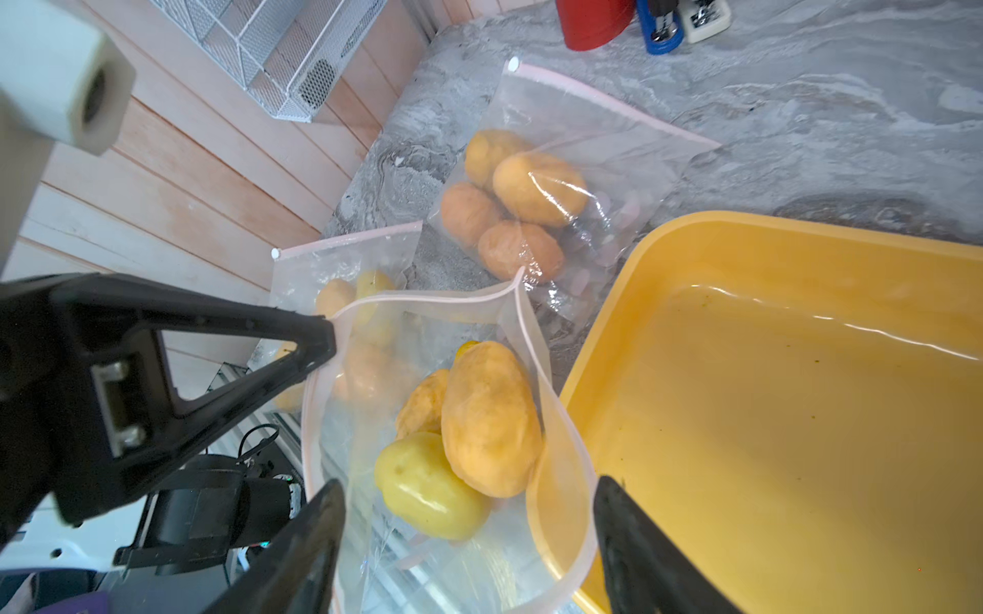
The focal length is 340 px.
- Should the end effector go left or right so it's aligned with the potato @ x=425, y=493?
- left
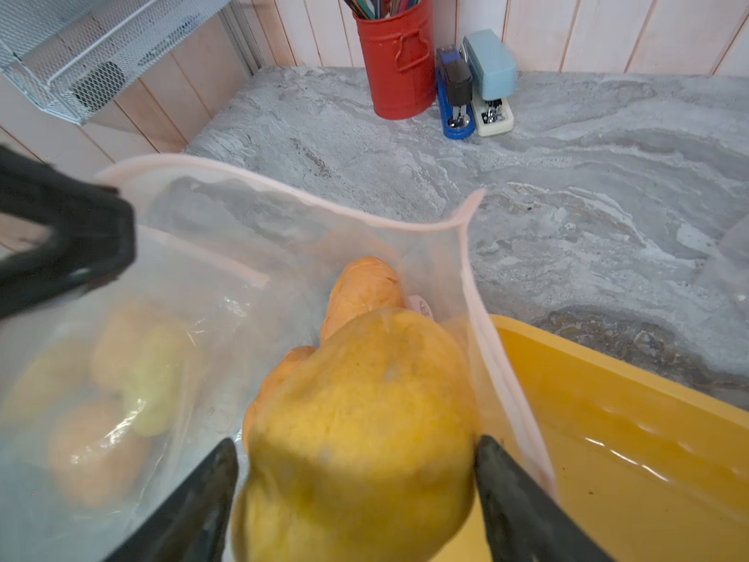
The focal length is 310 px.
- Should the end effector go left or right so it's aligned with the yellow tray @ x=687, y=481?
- right
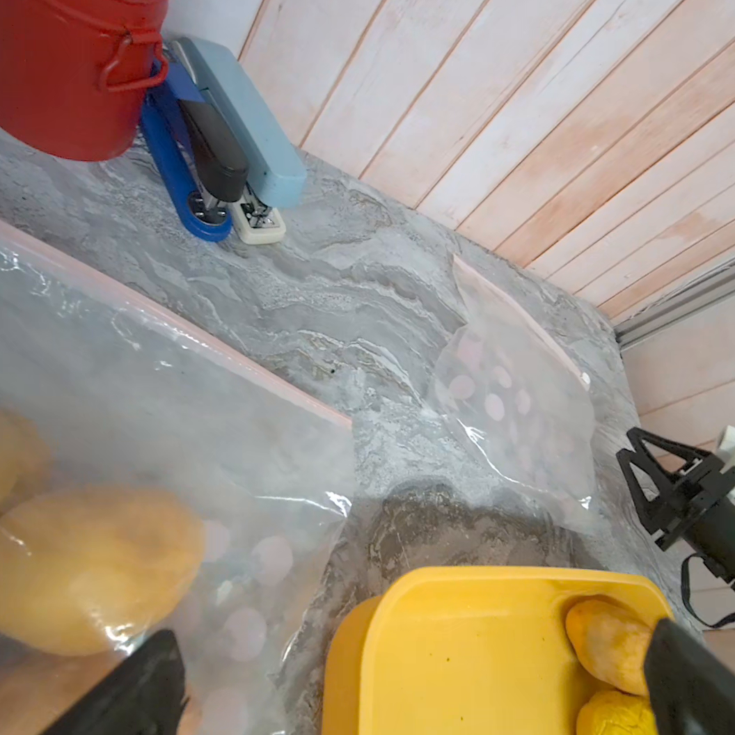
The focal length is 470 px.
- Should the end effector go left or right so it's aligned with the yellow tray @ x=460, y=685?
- right
